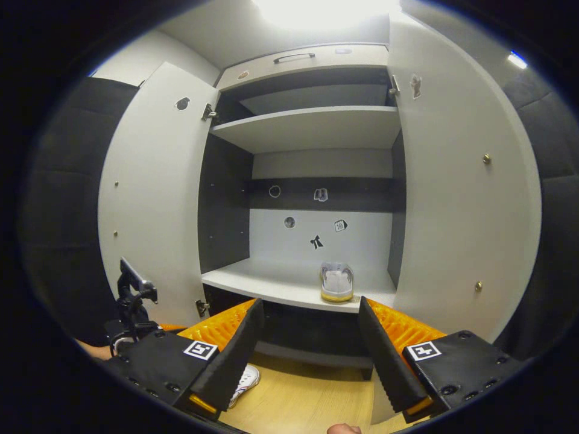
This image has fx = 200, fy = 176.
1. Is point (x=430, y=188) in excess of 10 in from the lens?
No.
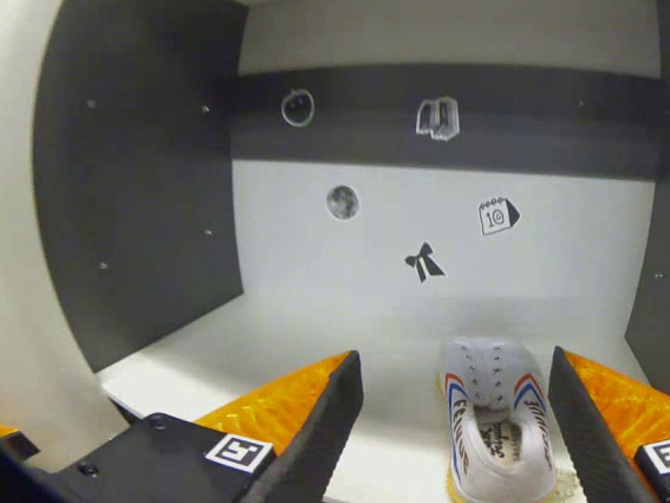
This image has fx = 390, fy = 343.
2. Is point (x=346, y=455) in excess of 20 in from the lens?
No.
